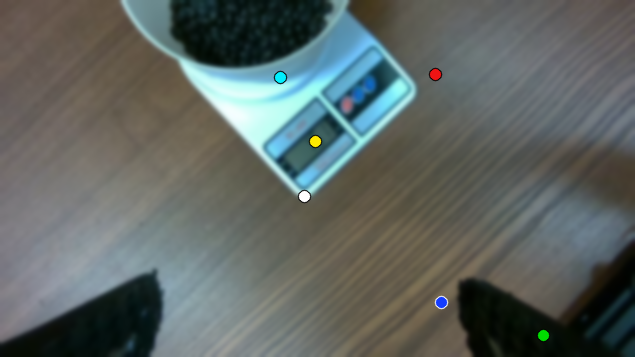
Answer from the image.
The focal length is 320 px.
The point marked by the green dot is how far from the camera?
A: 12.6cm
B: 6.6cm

B: 6.6cm

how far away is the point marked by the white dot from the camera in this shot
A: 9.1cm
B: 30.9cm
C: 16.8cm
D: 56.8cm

B: 30.9cm

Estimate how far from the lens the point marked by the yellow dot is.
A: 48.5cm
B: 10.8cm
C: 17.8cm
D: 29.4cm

D: 29.4cm

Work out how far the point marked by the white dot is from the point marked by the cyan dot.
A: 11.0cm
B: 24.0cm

A: 11.0cm

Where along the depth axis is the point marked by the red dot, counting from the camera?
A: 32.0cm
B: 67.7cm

A: 32.0cm

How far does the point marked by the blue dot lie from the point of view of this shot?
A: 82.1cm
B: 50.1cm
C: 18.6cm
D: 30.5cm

D: 30.5cm

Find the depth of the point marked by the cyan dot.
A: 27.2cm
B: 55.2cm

A: 27.2cm

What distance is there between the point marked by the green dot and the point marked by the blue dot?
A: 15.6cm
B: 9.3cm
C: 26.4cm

C: 26.4cm

